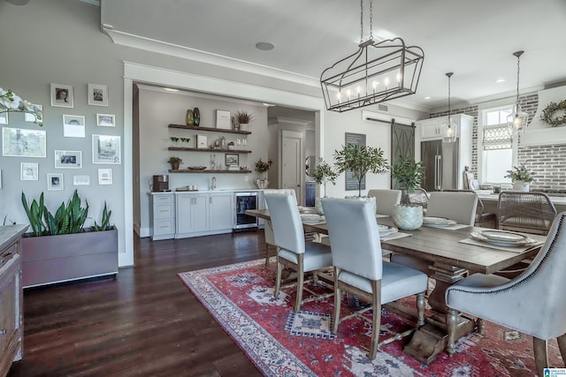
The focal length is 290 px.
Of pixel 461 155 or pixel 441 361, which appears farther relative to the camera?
pixel 461 155

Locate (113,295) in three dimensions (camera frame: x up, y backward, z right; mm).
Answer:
(-1022, -2787, -1618)

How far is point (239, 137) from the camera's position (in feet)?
21.0

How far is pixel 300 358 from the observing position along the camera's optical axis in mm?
1786

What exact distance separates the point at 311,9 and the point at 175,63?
199cm

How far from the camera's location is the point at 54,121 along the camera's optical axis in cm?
320

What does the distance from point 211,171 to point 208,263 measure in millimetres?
2595

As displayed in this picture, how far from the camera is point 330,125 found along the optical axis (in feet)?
18.4

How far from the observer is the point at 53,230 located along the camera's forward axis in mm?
3018

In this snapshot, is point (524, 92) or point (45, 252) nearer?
point (45, 252)

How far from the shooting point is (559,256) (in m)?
1.29

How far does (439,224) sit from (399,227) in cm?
41

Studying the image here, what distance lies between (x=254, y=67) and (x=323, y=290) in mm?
3438

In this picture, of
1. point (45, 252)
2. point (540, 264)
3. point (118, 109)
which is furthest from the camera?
point (118, 109)

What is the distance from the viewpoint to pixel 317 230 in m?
2.50

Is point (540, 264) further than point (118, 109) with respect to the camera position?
No

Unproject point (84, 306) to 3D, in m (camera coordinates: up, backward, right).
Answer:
(-1.03, -2.54, -1.73)

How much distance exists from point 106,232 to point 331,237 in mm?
2519

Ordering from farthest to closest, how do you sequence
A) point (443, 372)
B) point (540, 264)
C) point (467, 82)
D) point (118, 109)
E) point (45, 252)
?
1. point (467, 82)
2. point (118, 109)
3. point (45, 252)
4. point (443, 372)
5. point (540, 264)

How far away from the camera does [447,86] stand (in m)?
5.72

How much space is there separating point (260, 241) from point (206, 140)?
7.99 ft

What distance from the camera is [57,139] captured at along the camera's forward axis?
322 centimetres

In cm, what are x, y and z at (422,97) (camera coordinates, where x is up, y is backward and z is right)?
(203, -650, 310)
